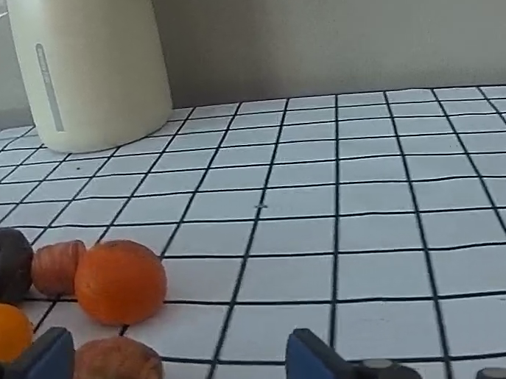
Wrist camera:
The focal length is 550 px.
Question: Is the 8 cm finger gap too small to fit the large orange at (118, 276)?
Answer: No.

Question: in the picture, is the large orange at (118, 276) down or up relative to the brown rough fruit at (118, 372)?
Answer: Up.

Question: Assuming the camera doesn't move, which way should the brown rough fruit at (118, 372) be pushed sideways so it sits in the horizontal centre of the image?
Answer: Right.

